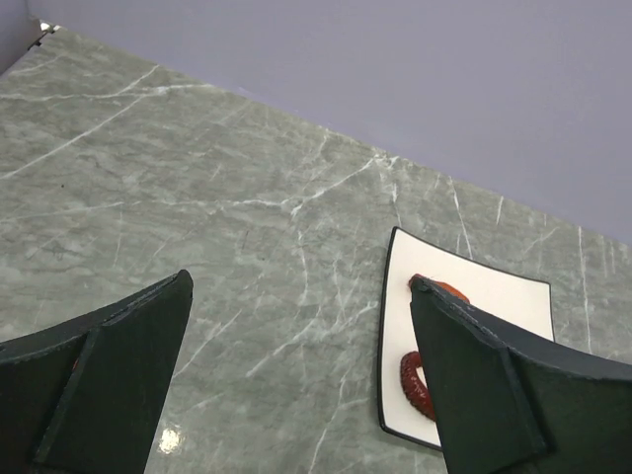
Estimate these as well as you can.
Is point (418, 274) further away from the camera than point (487, 373)?
yes
Is point (261, 307) further away from the camera than point (116, 109)?
no
Is point (91, 434) further away from the camera than point (47, 166)?
no
Along the viewing direction, how far away is point (368, 392)? In cm, please.
roughly 34.5 centimetres
